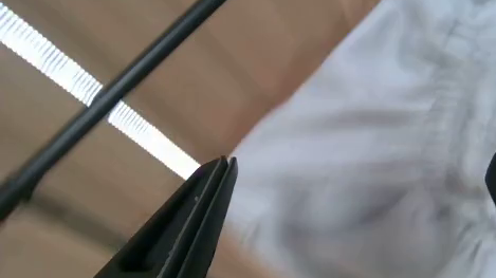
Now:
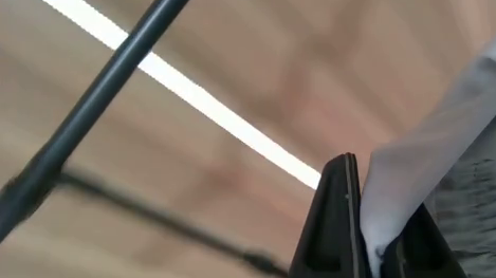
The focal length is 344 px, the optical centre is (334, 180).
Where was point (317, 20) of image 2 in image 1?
[270, 78]
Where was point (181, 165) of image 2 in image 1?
[134, 198]
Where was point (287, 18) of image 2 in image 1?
[243, 75]
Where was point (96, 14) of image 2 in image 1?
[72, 58]
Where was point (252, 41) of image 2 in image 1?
[212, 91]
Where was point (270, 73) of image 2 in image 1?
[226, 119]
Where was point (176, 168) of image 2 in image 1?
[128, 201]
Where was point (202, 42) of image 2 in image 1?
[167, 89]
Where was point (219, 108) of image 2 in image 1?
[177, 147]
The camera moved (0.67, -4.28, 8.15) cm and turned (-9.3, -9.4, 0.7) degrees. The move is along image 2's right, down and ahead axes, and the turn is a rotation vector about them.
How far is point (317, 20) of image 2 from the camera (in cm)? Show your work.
Same point in image 1: (270, 78)
Lens distortion: small
With the camera's turn undone = (270, 78) rotated by (9.3, 9.4, -0.7) degrees = (323, 16)
Parallax in x = 323 - 317 = 6 px, too small to triangulate
Depth ~ 56.9 cm
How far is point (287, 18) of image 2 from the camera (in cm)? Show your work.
Same point in image 1: (243, 75)
Lens distortion: small
With the camera's turn undone = (243, 75) rotated by (9.3, 9.4, -0.7) degrees = (296, 15)
Parallax in x = 296 - 287 = 9 px, too small to triangulate
Depth ~ 54.8 cm
